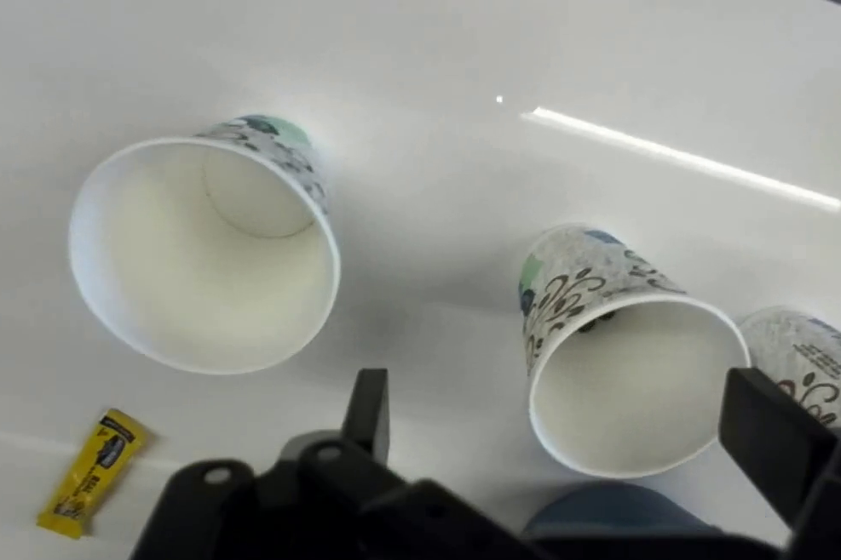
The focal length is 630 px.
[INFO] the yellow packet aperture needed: 1.0 inches
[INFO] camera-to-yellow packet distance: 14.9 inches
